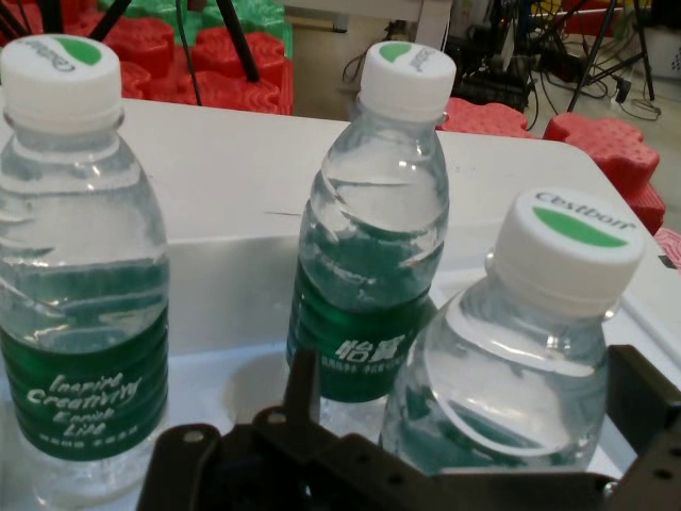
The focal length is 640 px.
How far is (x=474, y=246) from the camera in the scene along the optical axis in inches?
13.82

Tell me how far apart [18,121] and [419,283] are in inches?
6.05

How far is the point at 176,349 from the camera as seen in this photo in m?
0.34

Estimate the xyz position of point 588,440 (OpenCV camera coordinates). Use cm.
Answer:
(6.5, 4.9, 17.1)

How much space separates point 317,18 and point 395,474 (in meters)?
2.48

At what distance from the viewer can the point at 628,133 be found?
31.04 inches

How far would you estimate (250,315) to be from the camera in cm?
34.2

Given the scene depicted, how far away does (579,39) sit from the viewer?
247.7cm

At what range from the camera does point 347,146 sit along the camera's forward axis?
239mm

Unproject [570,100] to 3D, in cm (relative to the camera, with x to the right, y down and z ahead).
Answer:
(71.6, -48.1, 202.4)

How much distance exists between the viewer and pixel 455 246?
1.136 feet

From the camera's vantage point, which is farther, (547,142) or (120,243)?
(547,142)

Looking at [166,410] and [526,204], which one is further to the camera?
[166,410]

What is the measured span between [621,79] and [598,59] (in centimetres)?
20.9

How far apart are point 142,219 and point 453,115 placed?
60.1cm

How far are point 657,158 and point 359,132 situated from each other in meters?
0.64

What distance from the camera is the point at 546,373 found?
0.528 ft

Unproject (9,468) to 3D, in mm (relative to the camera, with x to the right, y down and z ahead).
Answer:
(-143, 92, 279)

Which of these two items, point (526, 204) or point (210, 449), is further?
point (526, 204)

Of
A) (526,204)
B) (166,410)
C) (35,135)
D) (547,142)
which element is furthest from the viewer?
(547,142)

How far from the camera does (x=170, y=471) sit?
110 mm

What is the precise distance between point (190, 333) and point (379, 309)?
0.12 m

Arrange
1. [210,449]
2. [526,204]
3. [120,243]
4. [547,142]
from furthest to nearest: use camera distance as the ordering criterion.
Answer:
[547,142] > [120,243] > [526,204] > [210,449]
